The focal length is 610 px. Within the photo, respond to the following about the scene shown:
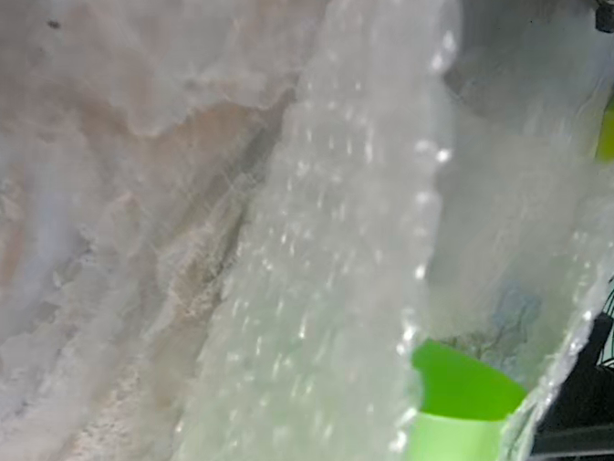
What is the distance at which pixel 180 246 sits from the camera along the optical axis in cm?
15.2

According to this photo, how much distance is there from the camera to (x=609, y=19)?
1.075 ft

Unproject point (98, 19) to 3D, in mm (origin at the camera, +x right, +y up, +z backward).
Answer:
(-37, 35, -124)

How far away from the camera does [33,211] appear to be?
0.122 metres

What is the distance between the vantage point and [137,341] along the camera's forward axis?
0.149m

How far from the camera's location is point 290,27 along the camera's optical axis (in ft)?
0.535

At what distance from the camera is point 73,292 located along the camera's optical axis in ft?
0.435

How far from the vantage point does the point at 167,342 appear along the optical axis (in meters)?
0.157

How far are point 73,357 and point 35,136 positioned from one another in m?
0.044

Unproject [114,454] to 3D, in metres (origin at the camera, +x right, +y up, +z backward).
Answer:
(-0.048, -0.053, -0.153)

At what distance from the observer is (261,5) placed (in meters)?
0.154

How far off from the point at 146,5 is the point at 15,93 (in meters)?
0.031

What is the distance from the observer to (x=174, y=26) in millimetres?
137

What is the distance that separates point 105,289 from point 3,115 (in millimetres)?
40

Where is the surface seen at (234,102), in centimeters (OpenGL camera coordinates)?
(-1.6, 2.7, -15.5)
